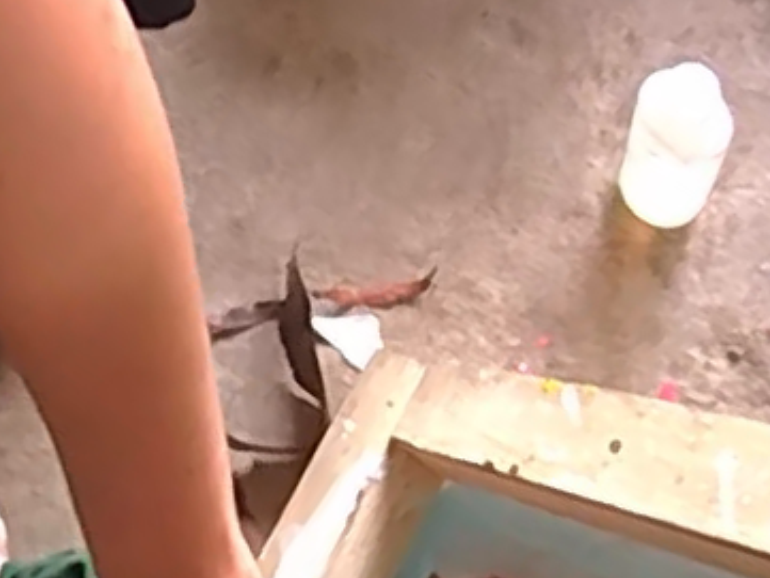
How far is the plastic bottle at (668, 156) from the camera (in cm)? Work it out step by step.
Endpoints: (695, 61), (657, 229)
True size ≈ 6.8 cm
Apparent size = sqrt((695 - 657)^2 + (229 - 61)^2) = 172 px
Focal length ≈ 1210 px
Depth = focal length * true size / apparent size = 1210 * 6.8 / 172 = 47.8 cm
